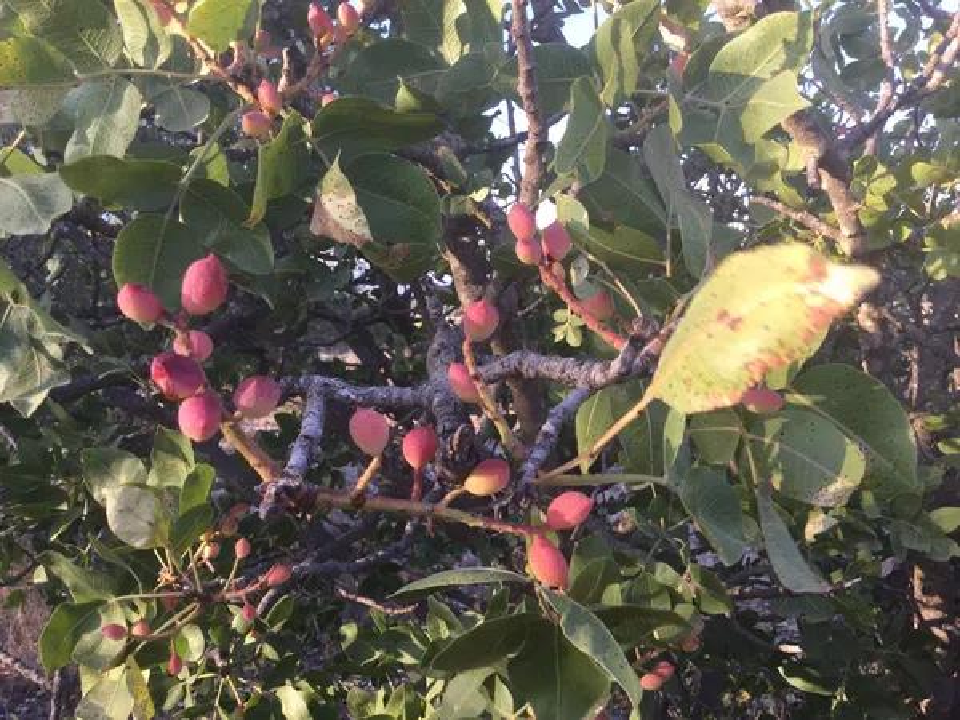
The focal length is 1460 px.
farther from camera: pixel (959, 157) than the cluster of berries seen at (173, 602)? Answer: yes
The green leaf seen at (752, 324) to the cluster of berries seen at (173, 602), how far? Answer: around 264 millimeters
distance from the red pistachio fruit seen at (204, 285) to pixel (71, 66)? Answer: around 112 millimeters
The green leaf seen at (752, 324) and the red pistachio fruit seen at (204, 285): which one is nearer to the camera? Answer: the green leaf
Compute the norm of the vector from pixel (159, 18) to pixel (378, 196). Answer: around 88 millimeters
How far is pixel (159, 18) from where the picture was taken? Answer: around 458 millimeters
